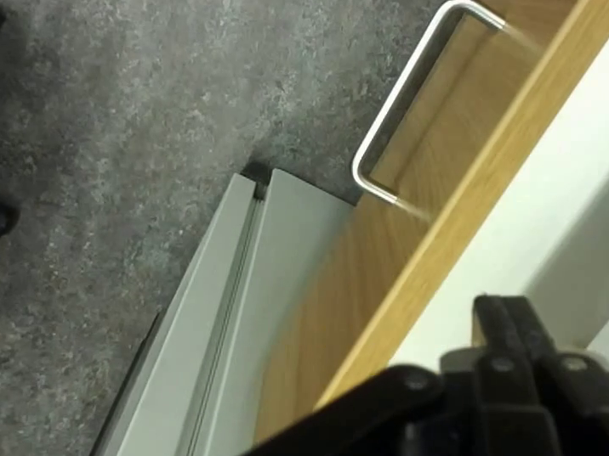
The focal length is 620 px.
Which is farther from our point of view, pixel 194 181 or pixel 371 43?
pixel 194 181

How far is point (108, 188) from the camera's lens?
1.178 m

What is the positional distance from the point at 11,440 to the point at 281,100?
3.101 ft

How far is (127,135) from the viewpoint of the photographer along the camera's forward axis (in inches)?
44.83

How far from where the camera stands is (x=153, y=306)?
1261 millimetres

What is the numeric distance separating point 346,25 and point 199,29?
239mm

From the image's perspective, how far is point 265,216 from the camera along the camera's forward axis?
2.949 ft

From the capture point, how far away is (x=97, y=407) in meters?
1.358

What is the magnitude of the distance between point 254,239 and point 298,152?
1.130ft

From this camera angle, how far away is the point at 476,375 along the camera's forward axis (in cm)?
12.0

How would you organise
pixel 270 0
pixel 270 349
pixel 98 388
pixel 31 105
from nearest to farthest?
pixel 270 349
pixel 270 0
pixel 31 105
pixel 98 388

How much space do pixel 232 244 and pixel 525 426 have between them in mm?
700

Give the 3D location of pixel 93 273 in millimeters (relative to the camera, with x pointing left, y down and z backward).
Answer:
(395, 88, -1245)

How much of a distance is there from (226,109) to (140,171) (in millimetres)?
196

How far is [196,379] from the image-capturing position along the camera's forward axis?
0.546 meters

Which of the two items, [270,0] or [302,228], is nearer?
[302,228]

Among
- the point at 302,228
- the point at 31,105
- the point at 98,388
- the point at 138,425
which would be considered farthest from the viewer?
the point at 98,388

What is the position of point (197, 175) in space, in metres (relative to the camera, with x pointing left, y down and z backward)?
(0.187, -0.093, -1.153)

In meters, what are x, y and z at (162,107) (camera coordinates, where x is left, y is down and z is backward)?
(0.239, -0.205, -1.115)

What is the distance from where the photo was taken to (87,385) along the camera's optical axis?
134.2 cm

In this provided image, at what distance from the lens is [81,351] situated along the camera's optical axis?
1311 millimetres

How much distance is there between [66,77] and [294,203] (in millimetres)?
448

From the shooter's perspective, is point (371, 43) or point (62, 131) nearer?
point (371, 43)
